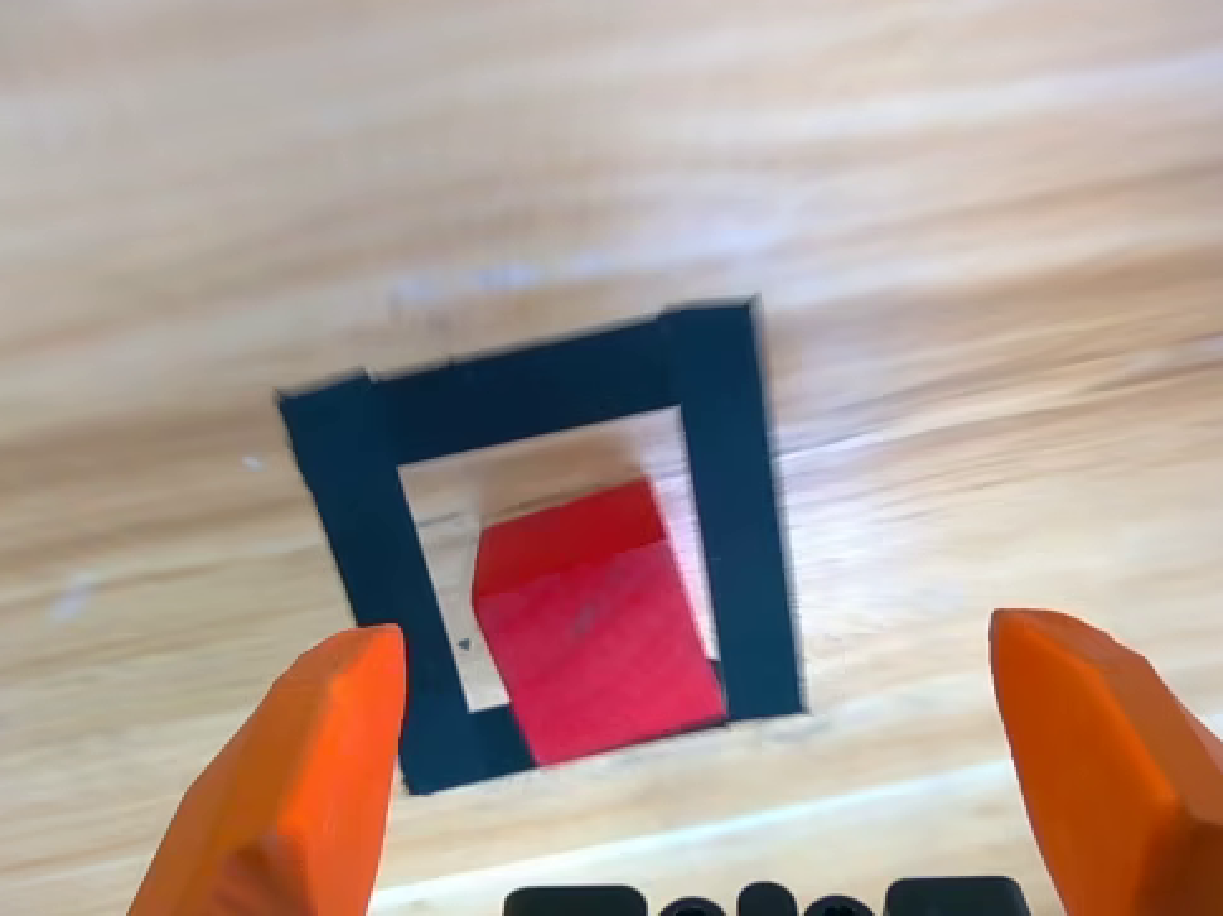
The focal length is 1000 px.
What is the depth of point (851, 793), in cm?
26.1
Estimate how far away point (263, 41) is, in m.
0.18
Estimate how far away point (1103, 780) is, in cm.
10.6
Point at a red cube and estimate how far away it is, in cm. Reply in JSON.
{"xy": [581, 606], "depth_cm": 18.8}
